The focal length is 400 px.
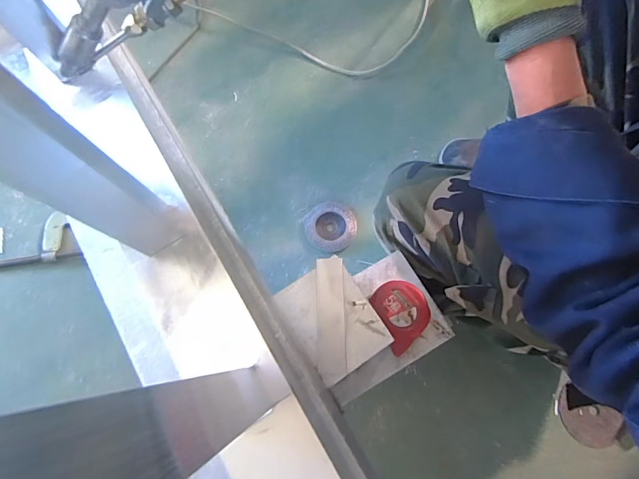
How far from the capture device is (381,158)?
773 millimetres

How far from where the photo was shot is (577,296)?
282mm

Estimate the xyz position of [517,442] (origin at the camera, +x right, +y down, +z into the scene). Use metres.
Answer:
(0.310, 0.317, 0.635)

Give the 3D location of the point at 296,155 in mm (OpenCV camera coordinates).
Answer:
(-44, -164, 783)

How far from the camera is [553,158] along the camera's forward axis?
26.7cm

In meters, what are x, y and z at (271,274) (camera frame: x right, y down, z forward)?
(-0.085, 0.061, 0.729)

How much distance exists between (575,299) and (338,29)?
0.76m

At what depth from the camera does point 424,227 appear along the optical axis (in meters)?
0.47

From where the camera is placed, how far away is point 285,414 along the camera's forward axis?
0.735 ft

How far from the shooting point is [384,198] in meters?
0.51

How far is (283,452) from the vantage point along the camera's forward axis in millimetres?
218

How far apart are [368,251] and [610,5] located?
1.546ft

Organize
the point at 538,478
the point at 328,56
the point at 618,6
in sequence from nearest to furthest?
1. the point at 618,6
2. the point at 538,478
3. the point at 328,56

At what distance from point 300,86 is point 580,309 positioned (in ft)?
2.28

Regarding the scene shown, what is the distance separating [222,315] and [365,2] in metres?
0.85

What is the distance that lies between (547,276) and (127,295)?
12.16 inches

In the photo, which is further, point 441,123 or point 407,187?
point 441,123

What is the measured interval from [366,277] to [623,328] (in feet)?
0.86

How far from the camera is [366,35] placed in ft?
2.77

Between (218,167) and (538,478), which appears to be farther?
(218,167)

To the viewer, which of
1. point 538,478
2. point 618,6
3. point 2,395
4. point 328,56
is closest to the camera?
point 618,6

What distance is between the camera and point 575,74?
10.54 inches

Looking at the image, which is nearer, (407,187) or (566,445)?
(407,187)
